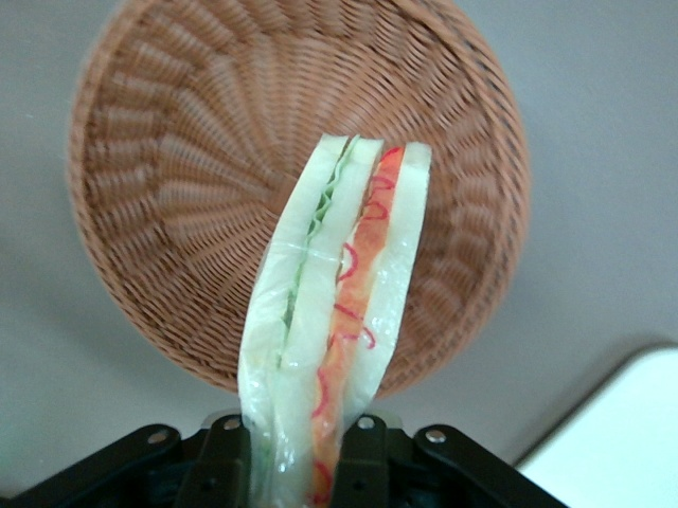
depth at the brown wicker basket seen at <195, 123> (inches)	11.4
